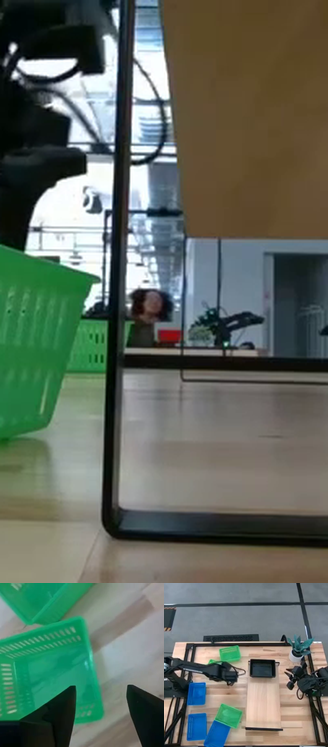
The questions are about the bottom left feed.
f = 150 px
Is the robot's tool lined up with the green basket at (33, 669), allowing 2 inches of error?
No
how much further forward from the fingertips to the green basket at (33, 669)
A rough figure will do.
5 inches
